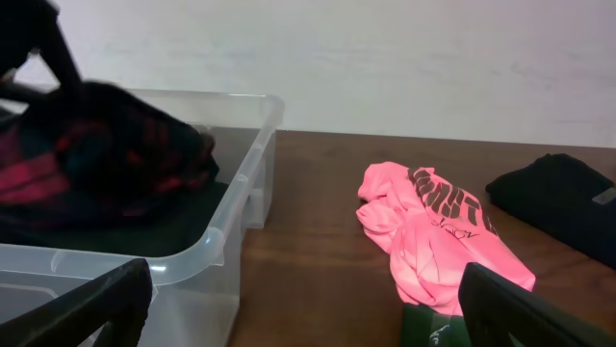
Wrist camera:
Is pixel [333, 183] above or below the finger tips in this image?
above
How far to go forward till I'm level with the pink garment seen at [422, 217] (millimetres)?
210 mm
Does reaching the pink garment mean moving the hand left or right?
right
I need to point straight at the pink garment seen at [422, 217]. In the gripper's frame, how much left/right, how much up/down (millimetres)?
123 mm to the right; 110 mm down
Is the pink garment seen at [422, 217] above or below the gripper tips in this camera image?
above
